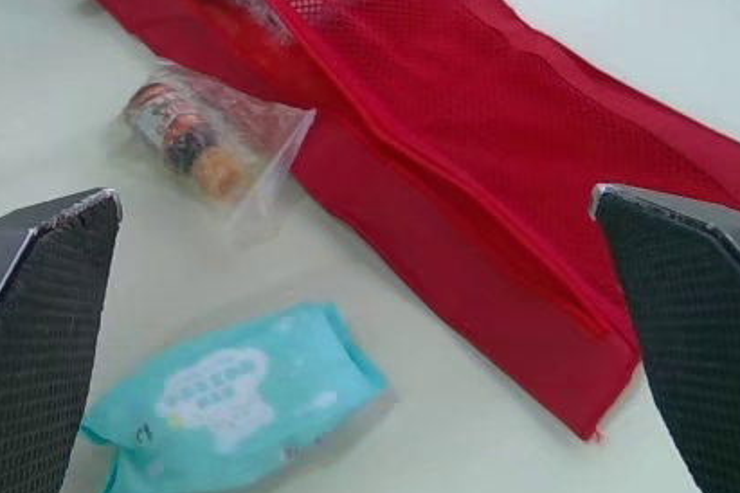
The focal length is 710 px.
How much is the width of the teal packet?

The width of the teal packet is 52 millimeters.

Looking at this photo, what's the depth of the teal packet?

The teal packet lies at roughly 235 millimeters from the camera.

The teal packet, length end to end?

Tip to tip, the teal packet measures about 95 millimeters.

